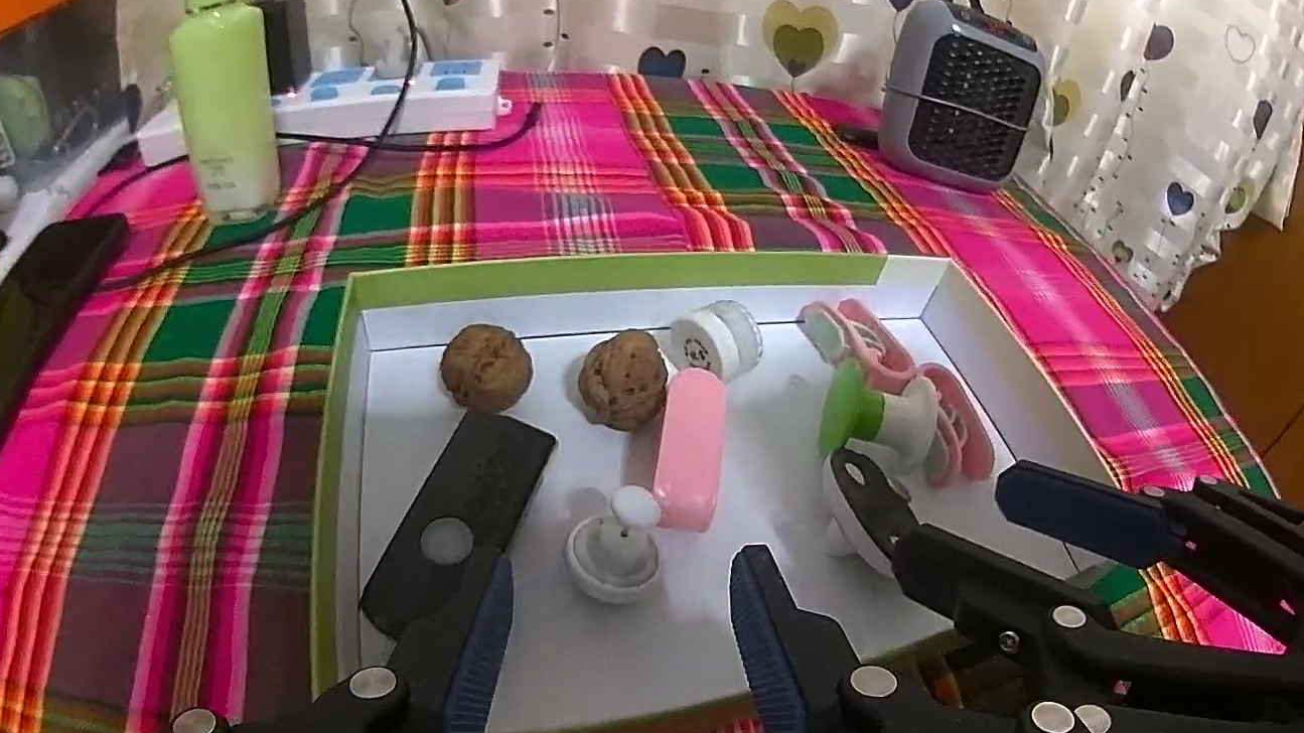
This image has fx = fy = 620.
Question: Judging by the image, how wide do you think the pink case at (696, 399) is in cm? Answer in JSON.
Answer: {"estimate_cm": 1.8}

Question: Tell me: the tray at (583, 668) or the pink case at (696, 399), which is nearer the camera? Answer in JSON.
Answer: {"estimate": "tray"}

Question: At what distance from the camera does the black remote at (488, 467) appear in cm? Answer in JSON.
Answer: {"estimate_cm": 15.5}

